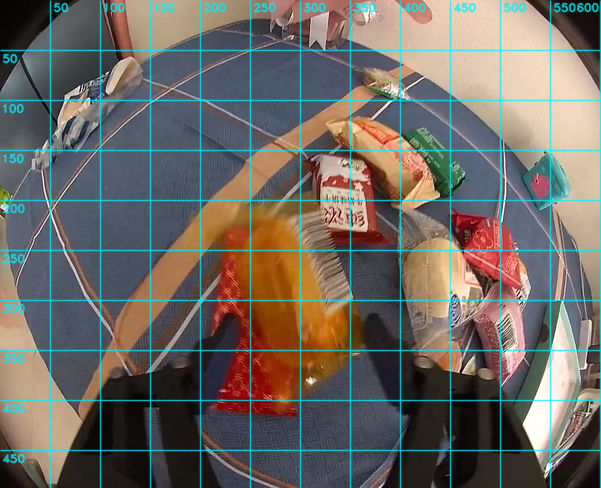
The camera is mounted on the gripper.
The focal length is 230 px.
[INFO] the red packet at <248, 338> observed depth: 0.127 metres
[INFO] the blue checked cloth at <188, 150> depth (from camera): 0.175 metres
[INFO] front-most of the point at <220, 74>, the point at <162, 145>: the point at <162, 145>
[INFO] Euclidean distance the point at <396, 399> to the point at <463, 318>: 0.076 metres
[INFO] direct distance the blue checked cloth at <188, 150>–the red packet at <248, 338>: 0.167 metres
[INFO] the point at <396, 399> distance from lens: 0.068 metres
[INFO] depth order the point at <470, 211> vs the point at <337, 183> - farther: the point at <470, 211>
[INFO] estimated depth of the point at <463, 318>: 0.108 metres
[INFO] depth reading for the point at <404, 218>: 0.144 metres
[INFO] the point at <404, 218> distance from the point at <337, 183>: 0.052 metres
